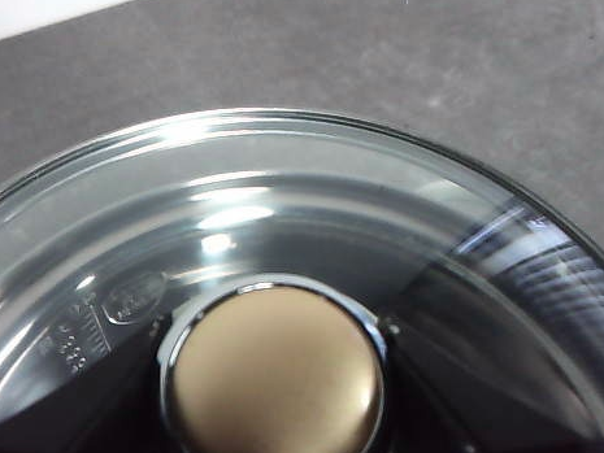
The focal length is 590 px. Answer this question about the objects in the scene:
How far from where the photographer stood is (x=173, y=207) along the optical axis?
176 mm

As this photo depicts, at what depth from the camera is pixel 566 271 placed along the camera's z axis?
0.167 m

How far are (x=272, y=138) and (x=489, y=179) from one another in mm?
67

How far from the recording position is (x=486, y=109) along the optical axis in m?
0.479

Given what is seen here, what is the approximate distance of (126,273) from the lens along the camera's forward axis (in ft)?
0.558

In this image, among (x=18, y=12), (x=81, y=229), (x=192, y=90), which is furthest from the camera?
(x=18, y=12)

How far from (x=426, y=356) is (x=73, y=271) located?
0.348ft

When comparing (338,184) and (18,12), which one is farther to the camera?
(18,12)

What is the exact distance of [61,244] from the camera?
167 mm

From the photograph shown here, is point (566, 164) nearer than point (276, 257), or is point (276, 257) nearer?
point (276, 257)

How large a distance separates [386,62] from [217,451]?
1.529 ft

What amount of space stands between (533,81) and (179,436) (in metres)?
0.486

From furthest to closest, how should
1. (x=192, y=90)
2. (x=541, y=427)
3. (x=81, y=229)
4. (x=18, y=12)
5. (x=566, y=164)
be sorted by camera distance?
(x=18, y=12) → (x=192, y=90) → (x=566, y=164) → (x=81, y=229) → (x=541, y=427)

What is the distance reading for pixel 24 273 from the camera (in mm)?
163

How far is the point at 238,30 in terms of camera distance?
0.543 meters

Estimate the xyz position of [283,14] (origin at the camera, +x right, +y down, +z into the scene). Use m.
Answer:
(-0.017, -0.203, 0.560)

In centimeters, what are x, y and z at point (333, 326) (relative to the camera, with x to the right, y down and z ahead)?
(0.5, 1.8, 10.4)

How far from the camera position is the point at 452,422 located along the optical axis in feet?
0.289

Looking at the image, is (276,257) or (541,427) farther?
(276,257)

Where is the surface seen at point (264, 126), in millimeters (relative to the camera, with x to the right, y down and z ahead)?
(-12, -32, 186)

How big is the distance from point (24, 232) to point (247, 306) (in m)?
0.093

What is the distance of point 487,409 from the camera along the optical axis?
0.090 m
